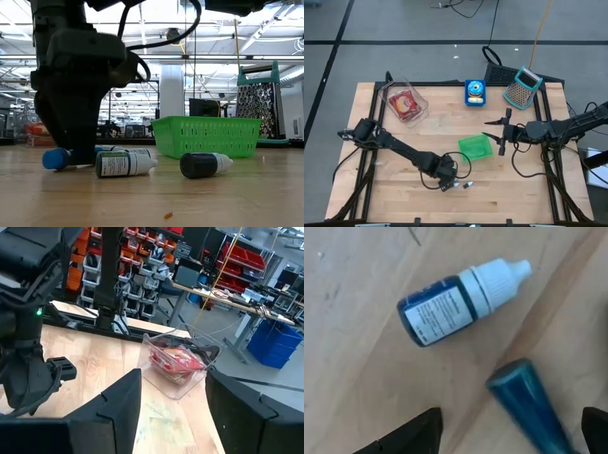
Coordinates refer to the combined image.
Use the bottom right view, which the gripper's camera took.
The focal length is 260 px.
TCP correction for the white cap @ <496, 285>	0.7 cm left; 5.3 cm up
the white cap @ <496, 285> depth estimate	9.0 cm
